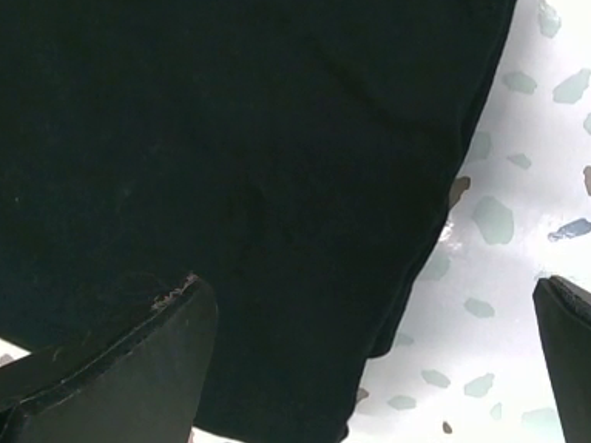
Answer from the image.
Seen from the camera, the spot at <185, 219> lies at a depth of 8.8 in.
The spot at <352, 198> lies at roughly 8.0 in from the camera.
The distance between the lens and the spot at <290, 400> is 8.8 in.
In the comparison between the spot at <28, 332> and the spot at <426, 215>, the closer to the camera is the spot at <426, 215>.
